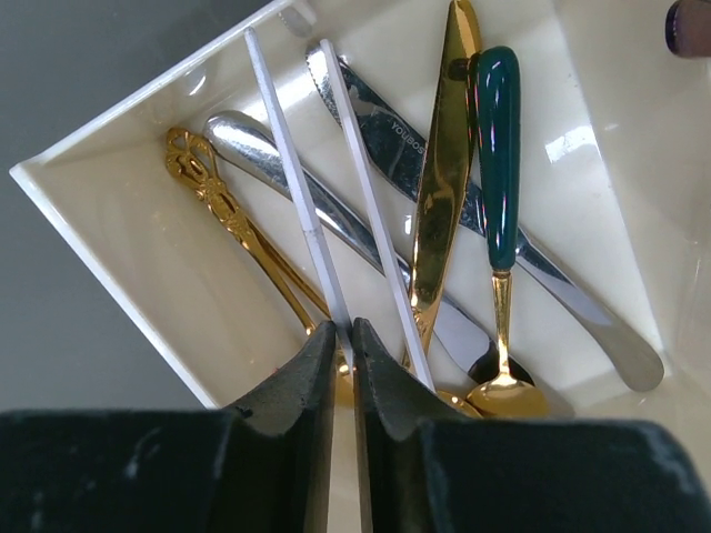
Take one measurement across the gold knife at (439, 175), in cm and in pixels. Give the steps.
True size ~ 1.9 cm
Edges: (421, 172), (468, 180)
Size in the image = sqrt((468 - 421)**2 + (180 - 172)**2) = 48 px
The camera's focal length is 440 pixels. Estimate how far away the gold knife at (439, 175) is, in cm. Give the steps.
Distance from the camera = focal length * true size / size in the image = 440 * 1.9 / 48 = 17.4 cm
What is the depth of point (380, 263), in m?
0.191
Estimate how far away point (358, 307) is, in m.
0.203
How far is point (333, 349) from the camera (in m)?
0.124
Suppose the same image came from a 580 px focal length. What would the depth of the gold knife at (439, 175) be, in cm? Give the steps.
Distance from the camera = focal length * true size / size in the image = 580 * 1.9 / 48 = 23.0 cm
